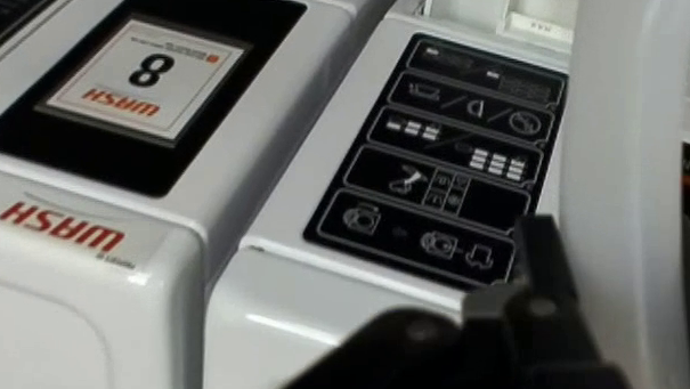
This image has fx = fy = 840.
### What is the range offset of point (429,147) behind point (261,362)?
Roughly 6.6 centimetres.

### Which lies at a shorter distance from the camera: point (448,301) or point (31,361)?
Point (448,301).

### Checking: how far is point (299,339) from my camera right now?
Roughly 39.4 centimetres.

